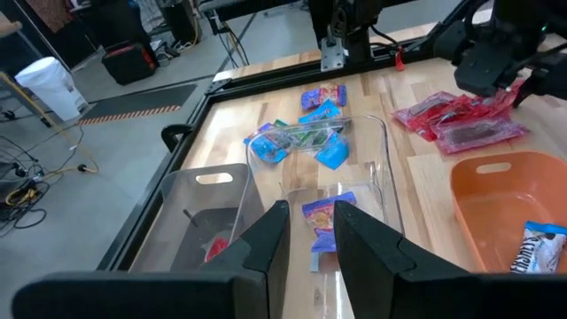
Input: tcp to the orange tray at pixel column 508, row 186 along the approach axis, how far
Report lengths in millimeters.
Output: 197 millimeters.
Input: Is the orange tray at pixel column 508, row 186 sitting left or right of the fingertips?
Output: Looks like right.
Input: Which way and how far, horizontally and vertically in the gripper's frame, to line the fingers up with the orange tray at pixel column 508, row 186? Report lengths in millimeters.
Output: It's 241 millimeters right and 80 millimeters down.
